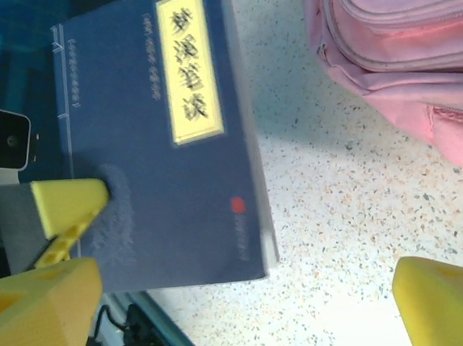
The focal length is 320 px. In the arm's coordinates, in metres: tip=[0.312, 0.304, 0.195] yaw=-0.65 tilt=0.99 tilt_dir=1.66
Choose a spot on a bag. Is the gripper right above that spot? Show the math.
Bag: pixel (410, 39)
Spot straight below the gripper: (436, 241)
Gap right in the picture ≈ 0.018 m, after correcting for the viewing angle (in raw pixels, the point is left of the landing spot)
Gap up in the picture ≈ 0.120 m
Picture right, in the arm's axes = (cos(yaw), sin(yaw)) = (cos(-0.65), sin(-0.65)) = (0.796, -0.605)
Picture up, in the arm's axes = (-sin(yaw), cos(yaw)) = (0.605, 0.796)
Move = gap right · picture right + gap up · picture up = 0.018 · (0.796, -0.605) + 0.120 · (0.605, 0.796) = (0.087, 0.085) m
New position = tip + move = (0.312, 0.304) + (0.087, 0.085) = (0.399, 0.389) m
Length of the move = √(0.087² + 0.085²) = 0.122 m
Lined up (within 0.02 m)? 0.122 ≥ 0.02, so no
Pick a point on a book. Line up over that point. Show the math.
Book: pixel (159, 144)
Spot straight below the gripper: (436, 241)
Gap right in the picture ≈ -0.090 m
Gap up in the picture ≈ 0.059 m
Picture right, in the arm's axes = (cos(yaw), sin(yaw)) = (cos(-0.65), sin(-0.65)) = (0.796, -0.605)
Picture up, in the arm's axes = (-sin(yaw), cos(yaw)) = (0.605, 0.796)
Move = gap right · picture right + gap up · picture up = -0.090 · (0.796, -0.605) + 0.059 · (0.605, 0.796) = (-0.036, 0.101) m
New position = tip + move = (0.312, 0.304) + (-0.036, 0.101) = (0.276, 0.405) m
Length of the move = √((-0.036)² + 0.101²) = 0.107 m
Already lined up (within 0.02 m)? 0.107 ≥ 0.02, so no
